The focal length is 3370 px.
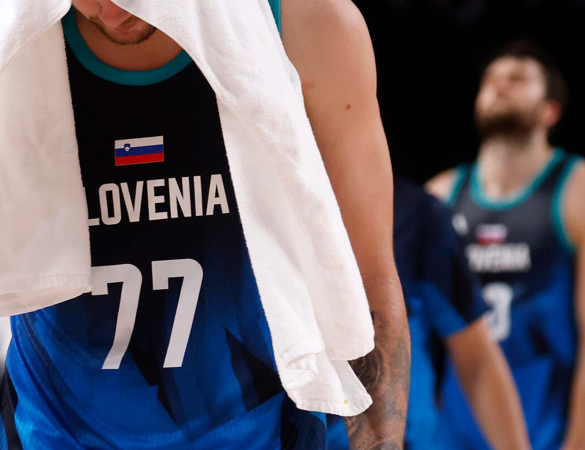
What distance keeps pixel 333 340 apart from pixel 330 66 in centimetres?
49

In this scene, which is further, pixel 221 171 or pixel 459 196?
pixel 459 196

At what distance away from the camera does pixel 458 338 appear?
8.88m

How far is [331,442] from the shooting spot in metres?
7.94

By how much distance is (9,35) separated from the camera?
3969 mm

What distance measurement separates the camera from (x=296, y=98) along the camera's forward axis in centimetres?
406

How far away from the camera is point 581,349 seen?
11012 millimetres

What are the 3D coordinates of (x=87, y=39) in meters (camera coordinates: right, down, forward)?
(-0.26, -0.23, 4.25)

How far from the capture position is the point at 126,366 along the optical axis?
164 inches

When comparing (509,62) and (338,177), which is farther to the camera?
(509,62)

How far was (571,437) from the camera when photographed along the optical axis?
10705mm

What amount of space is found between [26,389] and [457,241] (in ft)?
15.2

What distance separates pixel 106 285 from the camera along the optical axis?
4.18 metres

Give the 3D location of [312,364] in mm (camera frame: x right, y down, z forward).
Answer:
(23, 162, 3913)

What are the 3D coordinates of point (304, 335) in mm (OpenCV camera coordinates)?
(14, 128, 3904)

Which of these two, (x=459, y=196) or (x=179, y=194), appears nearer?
(x=179, y=194)

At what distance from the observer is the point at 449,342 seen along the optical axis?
8940mm

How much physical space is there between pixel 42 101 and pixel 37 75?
0.03 m

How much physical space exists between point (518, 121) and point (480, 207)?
0.32 meters

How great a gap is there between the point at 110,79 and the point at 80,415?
0.43 meters

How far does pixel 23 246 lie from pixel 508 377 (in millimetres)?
4914
